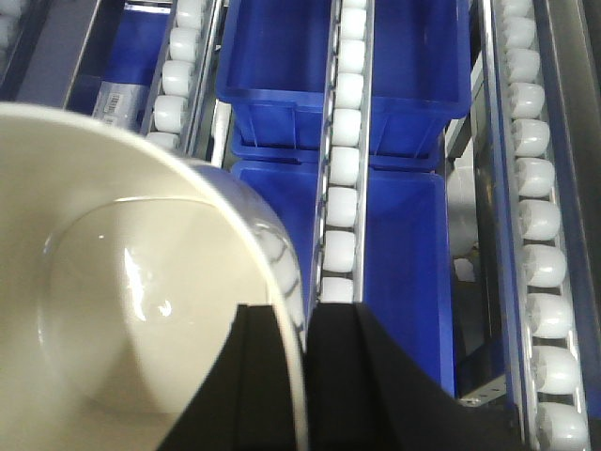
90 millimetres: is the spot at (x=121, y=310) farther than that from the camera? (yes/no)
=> Yes
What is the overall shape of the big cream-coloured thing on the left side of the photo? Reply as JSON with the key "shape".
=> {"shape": "round"}
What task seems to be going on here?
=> Handling items at a roller rack
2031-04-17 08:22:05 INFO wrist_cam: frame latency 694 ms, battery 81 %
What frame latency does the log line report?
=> The log line reports a frame latency of 694 ms.
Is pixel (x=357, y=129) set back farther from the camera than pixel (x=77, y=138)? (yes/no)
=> Yes
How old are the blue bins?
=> Can't tell from the photo
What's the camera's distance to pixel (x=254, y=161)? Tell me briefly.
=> Close to 788 millimetres.
